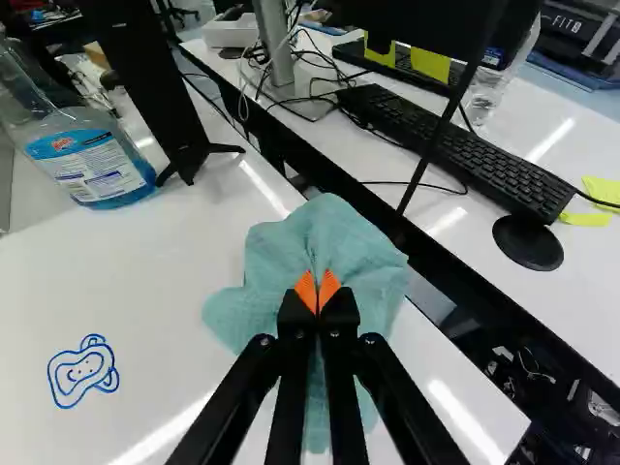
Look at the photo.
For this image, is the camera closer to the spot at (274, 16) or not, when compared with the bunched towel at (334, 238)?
No
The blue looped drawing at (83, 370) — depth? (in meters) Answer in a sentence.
From the viewpoint of this photo, the blue looped drawing at (83, 370) is 0.23 meters away.
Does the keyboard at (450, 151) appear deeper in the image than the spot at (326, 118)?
No
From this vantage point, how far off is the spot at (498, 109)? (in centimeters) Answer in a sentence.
The spot at (498, 109) has a depth from the camera of 49 centimeters.
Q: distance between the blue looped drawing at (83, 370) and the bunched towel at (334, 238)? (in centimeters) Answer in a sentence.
The distance separating the blue looped drawing at (83, 370) and the bunched towel at (334, 238) is roughly 29 centimeters.
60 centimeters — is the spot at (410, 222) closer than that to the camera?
Yes
